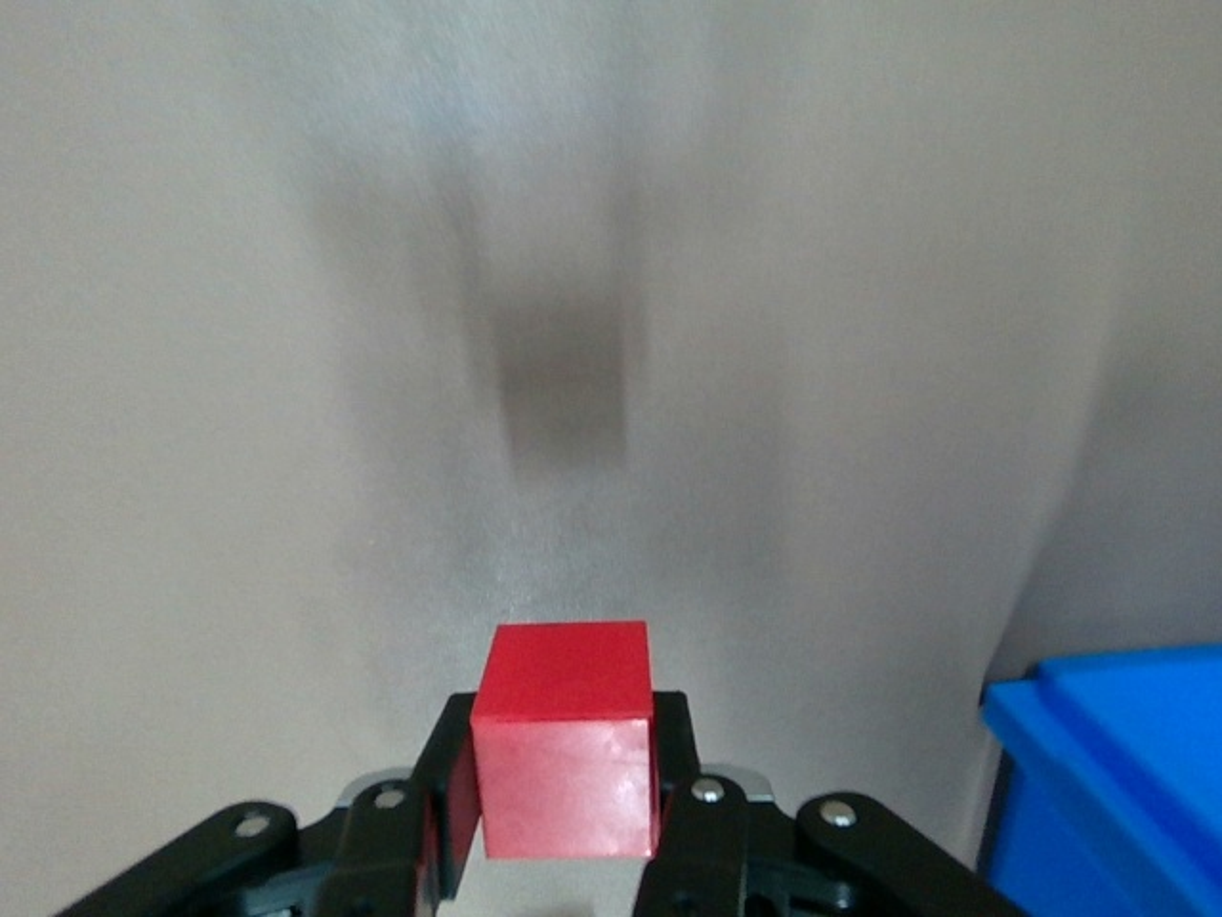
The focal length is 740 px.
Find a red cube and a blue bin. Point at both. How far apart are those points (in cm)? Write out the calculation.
Red cube: at (562, 717), depth ≈ 13.9 cm
Blue bin: at (1110, 822), depth ≈ 22.4 cm
Offset in the image plane ≈ 17.3 cm
Depth offset = 22.4 − 13.9 = 8.5 cm
Distance = √(offset in the image plane² + depth offset²) = √(17.3² + 8.5²) = 19.3 cm
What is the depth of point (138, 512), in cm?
22.0
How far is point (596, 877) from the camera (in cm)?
29.7
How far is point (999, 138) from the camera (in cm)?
20.8
